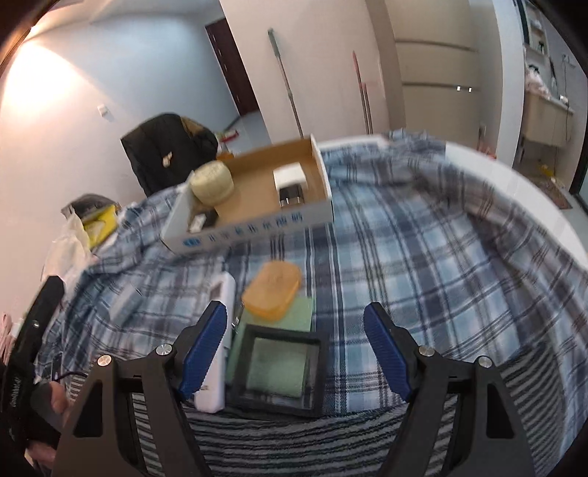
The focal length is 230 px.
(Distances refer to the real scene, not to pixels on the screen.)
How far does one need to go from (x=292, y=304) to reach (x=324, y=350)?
0.206 feet

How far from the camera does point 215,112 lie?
302.5 cm

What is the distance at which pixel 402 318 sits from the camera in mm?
174

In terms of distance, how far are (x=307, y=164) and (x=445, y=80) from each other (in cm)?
112.3

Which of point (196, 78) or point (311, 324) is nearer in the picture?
point (311, 324)

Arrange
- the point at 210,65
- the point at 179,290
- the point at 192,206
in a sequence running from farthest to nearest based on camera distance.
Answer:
1. the point at 210,65
2. the point at 192,206
3. the point at 179,290

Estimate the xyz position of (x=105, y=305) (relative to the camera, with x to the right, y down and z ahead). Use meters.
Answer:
(-0.317, 0.102, 0.273)

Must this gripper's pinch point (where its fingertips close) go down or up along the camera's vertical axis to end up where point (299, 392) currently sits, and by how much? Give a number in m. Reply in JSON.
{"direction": "down", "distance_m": 0.078}

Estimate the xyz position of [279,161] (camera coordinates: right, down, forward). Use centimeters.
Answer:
(-2.5, -15.2, 39.1)

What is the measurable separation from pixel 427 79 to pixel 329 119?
2.689 feet

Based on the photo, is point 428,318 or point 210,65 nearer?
point 428,318

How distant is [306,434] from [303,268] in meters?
0.163

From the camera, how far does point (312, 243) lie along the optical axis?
259mm

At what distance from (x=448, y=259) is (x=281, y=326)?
18.1cm

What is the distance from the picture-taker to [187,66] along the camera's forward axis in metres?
2.207

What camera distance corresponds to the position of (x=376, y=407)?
0.131 metres

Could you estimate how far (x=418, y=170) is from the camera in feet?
0.810

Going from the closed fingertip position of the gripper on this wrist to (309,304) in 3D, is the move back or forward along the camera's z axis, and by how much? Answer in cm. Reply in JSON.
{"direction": "forward", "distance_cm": 7.6}

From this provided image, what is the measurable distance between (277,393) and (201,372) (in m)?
0.114

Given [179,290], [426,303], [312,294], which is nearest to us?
[426,303]

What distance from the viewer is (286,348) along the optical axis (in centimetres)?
17.7

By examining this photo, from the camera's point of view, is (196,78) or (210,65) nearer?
(196,78)

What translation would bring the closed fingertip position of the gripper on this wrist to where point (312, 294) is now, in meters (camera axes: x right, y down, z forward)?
(0.018, 0.012, 0.086)

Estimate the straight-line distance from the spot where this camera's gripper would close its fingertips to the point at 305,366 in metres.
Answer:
0.069

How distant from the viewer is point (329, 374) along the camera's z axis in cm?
16.0

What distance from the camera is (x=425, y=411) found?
0.042 metres

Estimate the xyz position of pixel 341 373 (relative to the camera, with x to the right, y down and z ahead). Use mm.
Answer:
(39, 104, 158)
